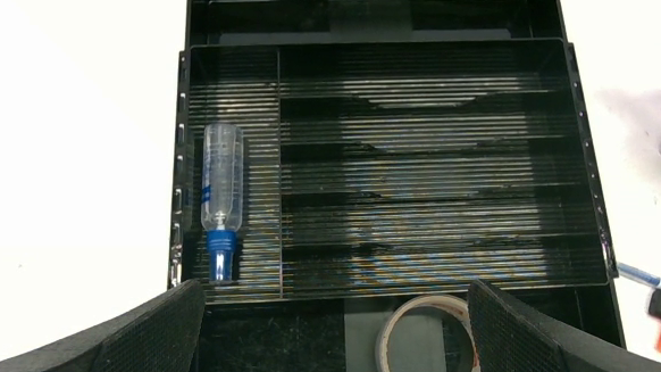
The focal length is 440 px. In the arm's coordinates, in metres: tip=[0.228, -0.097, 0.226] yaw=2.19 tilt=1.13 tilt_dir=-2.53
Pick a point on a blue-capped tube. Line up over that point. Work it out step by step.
Blue-capped tube: at (220, 195)
Spot straight below the gripper: (336, 344)
Gap right in the picture ≈ -0.093 m
Gap up in the picture ≈ 0.113 m
Picture right, in the arm's axes = (cos(yaw), sin(yaw)) = (cos(2.19), sin(2.19)) = (-0.580, 0.814)
Picture up, in the arm's axes = (-sin(yaw), cos(yaw)) = (-0.814, -0.580)
Move = gap right × picture right + gap up × picture up = -0.093 × (-0.580, 0.814) + 0.113 × (-0.814, -0.580) = (-0.038, -0.141) m
Target = tip + move = (0.228, -0.097) + (-0.038, -0.141) = (0.190, -0.238) m
Length of the move = √((-0.038)² + (-0.141)²) = 0.146 m
Lined up to begin with (within 0.02 m)? 0.146 ≥ 0.02, so no
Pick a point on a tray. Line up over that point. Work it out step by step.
Tray: at (439, 200)
Spot straight below the gripper: (336, 344)
Gap right in the picture ≈ 0.086 m
Gap up in the picture ≈ 0.119 m
Picture right, in the arm's axes = (cos(yaw), sin(yaw)) = (cos(2.19), sin(2.19)) = (-0.580, 0.814)
Picture up, in the arm's axes = (-sin(yaw), cos(yaw)) = (-0.814, -0.580)
Move = gap right × picture right + gap up × picture up = 0.086 × (-0.580, 0.814) + 0.119 × (-0.814, -0.580) = (-0.147, 0.001) m
Target = tip + move = (0.228, -0.097) + (-0.147, 0.001) = (0.081, -0.096) m
Length of the move = √((-0.147)² + 0.001²) = 0.147 m
Lined up to begin with (within 0.02 m)? 0.147 ≥ 0.02, so no
